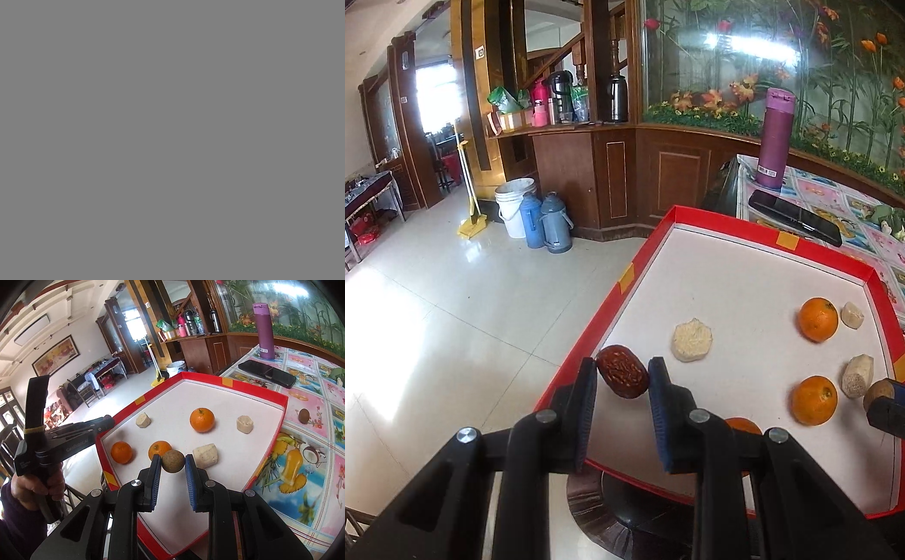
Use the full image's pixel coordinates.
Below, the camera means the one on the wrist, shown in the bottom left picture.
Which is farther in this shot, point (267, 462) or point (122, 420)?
point (122, 420)

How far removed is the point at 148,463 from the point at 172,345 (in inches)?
83.47

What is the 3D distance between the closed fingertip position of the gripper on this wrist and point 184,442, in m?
0.059

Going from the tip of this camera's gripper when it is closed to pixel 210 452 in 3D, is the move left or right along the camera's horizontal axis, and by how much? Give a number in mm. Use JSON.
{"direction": "right", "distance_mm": 40}

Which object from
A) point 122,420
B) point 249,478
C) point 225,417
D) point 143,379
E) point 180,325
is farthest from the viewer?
point 143,379

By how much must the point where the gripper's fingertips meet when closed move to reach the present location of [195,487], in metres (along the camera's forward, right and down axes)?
(-0.053, 0.014, 0.004)

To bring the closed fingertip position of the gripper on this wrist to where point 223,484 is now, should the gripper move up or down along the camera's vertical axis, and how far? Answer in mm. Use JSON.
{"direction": "down", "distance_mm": 28}

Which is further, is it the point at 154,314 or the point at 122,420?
the point at 154,314

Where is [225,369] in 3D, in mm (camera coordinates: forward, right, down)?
(336, 156, -156)

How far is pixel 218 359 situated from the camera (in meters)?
1.321

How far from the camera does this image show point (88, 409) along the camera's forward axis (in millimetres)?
2903

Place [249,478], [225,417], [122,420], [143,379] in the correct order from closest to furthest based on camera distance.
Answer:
[249,478]
[225,417]
[122,420]
[143,379]

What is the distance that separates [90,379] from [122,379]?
104.2 centimetres

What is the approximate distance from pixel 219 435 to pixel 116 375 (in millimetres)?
4431

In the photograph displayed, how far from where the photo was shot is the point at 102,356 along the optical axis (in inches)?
154.27

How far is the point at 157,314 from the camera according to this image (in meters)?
1.489

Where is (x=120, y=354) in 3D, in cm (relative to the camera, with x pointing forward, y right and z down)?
(349.2, -156.1, -215.2)

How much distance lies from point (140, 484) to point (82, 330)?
5454mm

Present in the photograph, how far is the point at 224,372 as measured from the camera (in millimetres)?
319

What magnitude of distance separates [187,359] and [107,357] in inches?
154.51

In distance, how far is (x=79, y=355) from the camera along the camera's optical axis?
10.932ft

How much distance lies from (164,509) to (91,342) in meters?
5.317

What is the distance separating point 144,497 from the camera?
0.070m

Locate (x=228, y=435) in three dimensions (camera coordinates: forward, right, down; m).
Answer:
(0.170, 0.078, 0.015)

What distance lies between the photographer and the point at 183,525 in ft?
0.341

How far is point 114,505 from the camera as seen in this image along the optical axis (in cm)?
6.2

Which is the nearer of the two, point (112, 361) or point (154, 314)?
point (154, 314)
